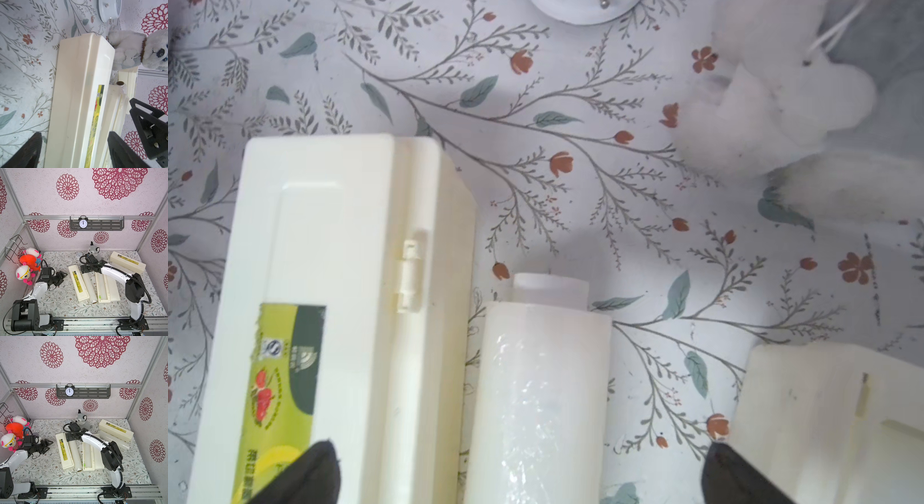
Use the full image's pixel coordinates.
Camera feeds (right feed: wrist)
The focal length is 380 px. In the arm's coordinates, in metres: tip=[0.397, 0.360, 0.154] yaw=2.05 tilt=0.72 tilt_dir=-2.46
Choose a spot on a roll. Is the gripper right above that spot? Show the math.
Roll: pixel (536, 417)
Where the gripper would land: (554, 416)
Offset right in the picture: about -0.008 m
Offset up in the picture: about 0.000 m
Picture right, in the arm's axes = (cos(yaw), sin(yaw)) = (cos(2.05), sin(2.05)) = (-0.461, 0.887)
Picture up, in the arm's axes = (-sin(yaw), cos(yaw)) = (-0.887, -0.461)
Move = offset right * picture right + offset up * picture up = -0.008 * (-0.461, 0.887) + 0.000 * (-0.887, -0.461) = (0.004, -0.007) m
Target = tip + move = (0.397, 0.360) + (0.004, -0.007) = (0.401, 0.353) m
Length of the move = sqrt(0.004^2 + (-0.007)^2) = 0.008 m
Lined up (within 0.02 m)? 0.008 < 0.02, so yes
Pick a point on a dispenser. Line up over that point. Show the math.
Dispenser: pixel (345, 270)
Where the gripper would land: (554, 416)
Offset right in the picture: about -0.082 m
Offset up in the picture: about 0.056 m
Picture right, in the arm's axes = (cos(yaw), sin(yaw)) = (cos(2.05), sin(2.05)) = (-0.461, 0.887)
Picture up, in the arm's axes = (-sin(yaw), cos(yaw)) = (-0.887, -0.461)
Move = offset right * picture right + offset up * picture up = -0.082 * (-0.461, 0.887) + 0.056 * (-0.887, -0.461) = (-0.012, -0.099) m
Target = tip + move = (0.397, 0.360) + (-0.012, -0.099) = (0.385, 0.261) m
Length of the move = sqrt((-0.012)^2 + (-0.099)^2) = 0.100 m
Lined up before the move (within 0.02 m)? 0.100 >= 0.02, so no
